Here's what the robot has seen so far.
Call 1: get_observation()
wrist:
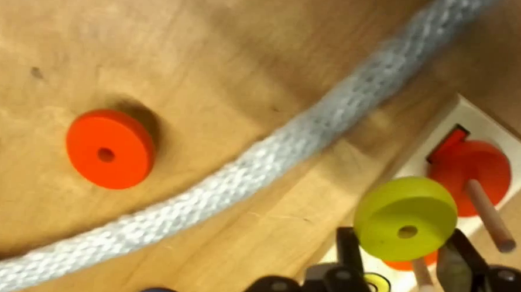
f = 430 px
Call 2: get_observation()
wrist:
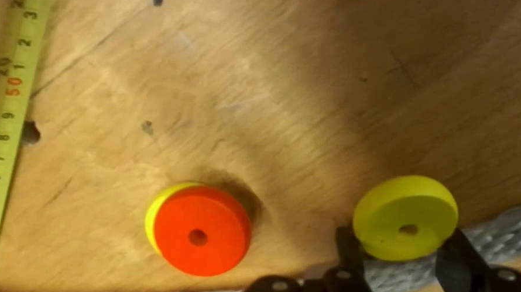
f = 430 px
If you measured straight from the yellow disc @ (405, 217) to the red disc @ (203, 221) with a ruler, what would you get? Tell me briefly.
Somewhere around 0.074 m.

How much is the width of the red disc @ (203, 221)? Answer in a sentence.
My estimate is 0.042 m.

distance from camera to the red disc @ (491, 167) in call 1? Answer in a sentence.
The depth is 0.191 m.

